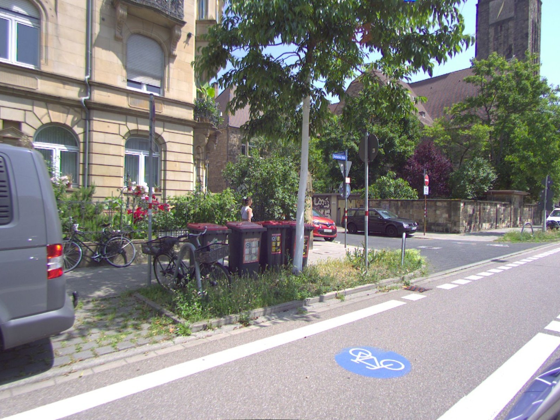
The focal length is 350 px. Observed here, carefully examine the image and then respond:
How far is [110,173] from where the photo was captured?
1265 centimetres

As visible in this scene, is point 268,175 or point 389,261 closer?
point 389,261

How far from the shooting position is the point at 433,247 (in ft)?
43.2

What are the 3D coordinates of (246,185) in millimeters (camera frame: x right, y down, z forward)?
(-1101, -778, 11276)

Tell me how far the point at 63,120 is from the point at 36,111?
77cm

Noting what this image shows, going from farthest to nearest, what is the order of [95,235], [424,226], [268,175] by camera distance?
[424,226] → [268,175] → [95,235]

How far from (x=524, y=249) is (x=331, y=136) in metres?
19.4

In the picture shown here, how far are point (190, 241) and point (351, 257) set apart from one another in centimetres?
508

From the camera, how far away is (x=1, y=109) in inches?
416

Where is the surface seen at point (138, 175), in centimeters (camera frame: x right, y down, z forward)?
(-566, -135, 1368)

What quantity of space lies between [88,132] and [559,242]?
794 inches

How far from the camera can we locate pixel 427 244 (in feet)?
48.3

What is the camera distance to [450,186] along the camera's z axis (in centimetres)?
2834

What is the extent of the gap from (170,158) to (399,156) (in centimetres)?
1876

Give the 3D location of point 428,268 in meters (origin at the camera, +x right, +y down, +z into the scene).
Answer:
(3.60, 1.37, 8.60)

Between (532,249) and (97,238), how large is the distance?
1457 cm

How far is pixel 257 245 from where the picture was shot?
6.46 m

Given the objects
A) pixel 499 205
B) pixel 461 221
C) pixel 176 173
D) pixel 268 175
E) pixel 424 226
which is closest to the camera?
pixel 268 175

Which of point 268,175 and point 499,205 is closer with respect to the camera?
point 268,175

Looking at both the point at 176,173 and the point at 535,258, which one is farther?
the point at 176,173

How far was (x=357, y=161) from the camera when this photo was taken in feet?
92.2

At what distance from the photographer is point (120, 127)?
1288cm

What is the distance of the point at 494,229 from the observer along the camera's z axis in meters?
22.0
